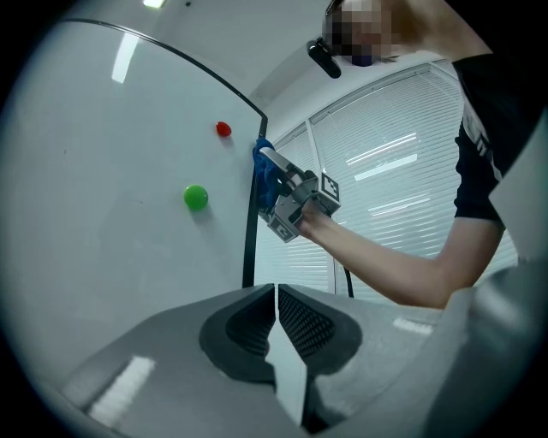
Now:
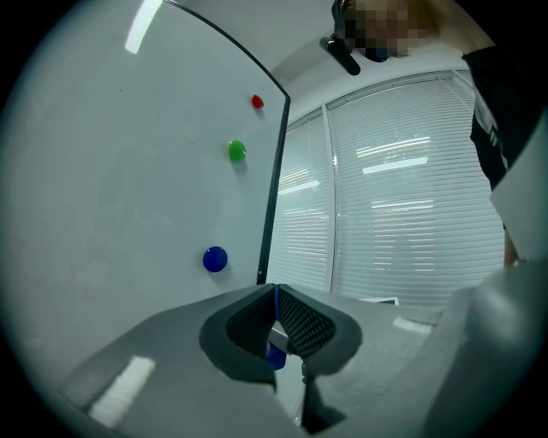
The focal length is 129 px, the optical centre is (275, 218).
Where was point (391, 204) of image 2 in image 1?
[387, 205]
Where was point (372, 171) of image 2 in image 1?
[364, 177]
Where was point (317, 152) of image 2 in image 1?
[306, 166]
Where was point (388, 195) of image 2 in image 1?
[382, 197]
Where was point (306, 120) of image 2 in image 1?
[291, 137]
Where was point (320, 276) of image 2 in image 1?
[324, 291]
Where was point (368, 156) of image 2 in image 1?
[358, 163]
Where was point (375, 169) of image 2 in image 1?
[367, 175]
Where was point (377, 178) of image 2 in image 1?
[368, 182]
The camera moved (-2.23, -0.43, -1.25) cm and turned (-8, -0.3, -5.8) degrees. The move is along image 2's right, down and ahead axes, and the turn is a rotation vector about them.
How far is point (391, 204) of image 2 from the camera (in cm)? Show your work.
Same point in image 1: (387, 205)
Lens distortion: too large to triangulate
Estimated depth ≈ 41.2 cm
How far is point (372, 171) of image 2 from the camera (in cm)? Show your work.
Same point in image 1: (364, 177)
Lens distortion: too large to triangulate
Estimated depth ≈ 48.5 cm
